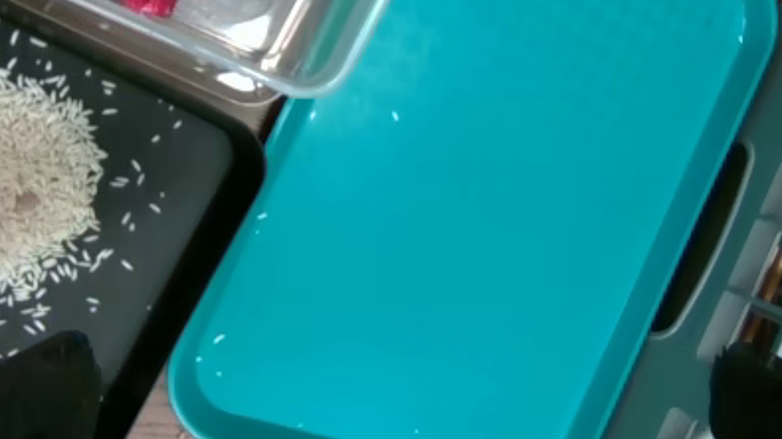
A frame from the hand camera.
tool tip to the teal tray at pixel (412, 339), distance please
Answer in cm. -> 31.8 centimeters.
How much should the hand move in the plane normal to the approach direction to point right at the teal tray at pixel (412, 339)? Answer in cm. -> 0.2 centimeters right, then 21.5 centimeters down.
